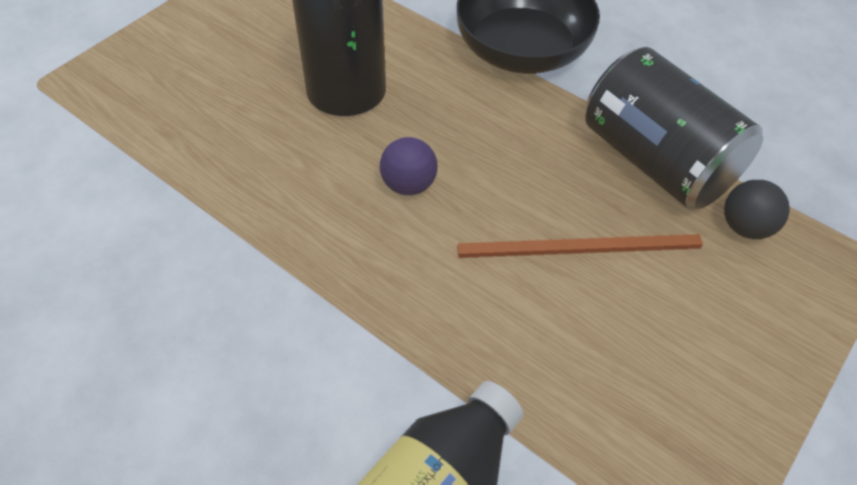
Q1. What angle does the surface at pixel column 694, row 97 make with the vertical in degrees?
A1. Around 90 degrees

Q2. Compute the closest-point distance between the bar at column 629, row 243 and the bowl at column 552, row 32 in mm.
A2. Around 157 millimeters

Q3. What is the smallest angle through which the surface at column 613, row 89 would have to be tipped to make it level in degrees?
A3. Around 49 degrees

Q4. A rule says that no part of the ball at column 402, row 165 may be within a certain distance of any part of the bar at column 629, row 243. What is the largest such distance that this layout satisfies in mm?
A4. Around 48 millimeters

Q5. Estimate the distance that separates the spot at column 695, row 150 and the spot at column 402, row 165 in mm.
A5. Around 200 millimeters

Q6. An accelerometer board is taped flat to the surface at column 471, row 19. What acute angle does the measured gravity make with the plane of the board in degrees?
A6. Around 46 degrees

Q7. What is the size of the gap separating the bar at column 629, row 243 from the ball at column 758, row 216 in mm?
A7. Around 21 millimeters

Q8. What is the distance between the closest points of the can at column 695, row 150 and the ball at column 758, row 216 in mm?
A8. Around 7 millimeters

